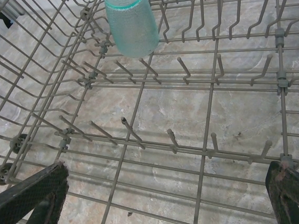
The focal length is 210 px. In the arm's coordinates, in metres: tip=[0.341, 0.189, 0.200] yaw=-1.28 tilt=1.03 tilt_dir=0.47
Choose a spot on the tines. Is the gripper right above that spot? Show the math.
Tines: pixel (173, 139)
Going straight down, the gripper lands at: (209, 204)
Offset right in the image ≈ -0.040 m
Offset up in the image ≈ 0.082 m
Image right, in the arm's axes = (cos(yaw), sin(yaw)) = (cos(-1.28), sin(-1.28)) = (0.287, -0.958)
Image up, in the arm's axes = (-sin(yaw), cos(yaw)) = (0.958, 0.287)
Move = offset right × image right + offset up × image up = -0.040 × (0.287, -0.958) + 0.082 × (0.958, 0.287) = (0.067, 0.062) m
New position = tip + move = (0.341, 0.189) + (0.067, 0.062) = (0.408, 0.251) m
Distance to move = √(0.067² + 0.062²) = 0.091 m
Lined up (within 0.02 m)? 0.091 ≥ 0.02, so no
